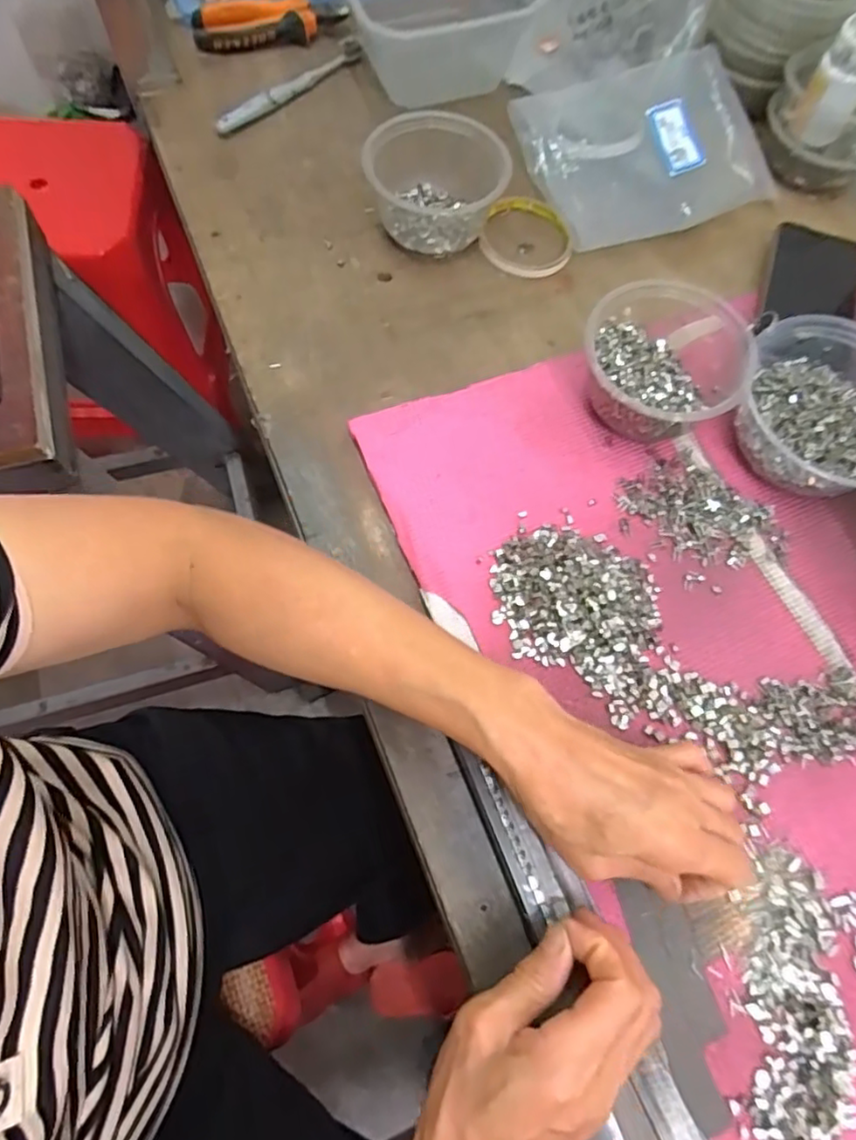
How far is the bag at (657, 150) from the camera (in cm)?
56.5
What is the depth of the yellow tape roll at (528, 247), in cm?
54.3
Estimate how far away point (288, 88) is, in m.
0.586
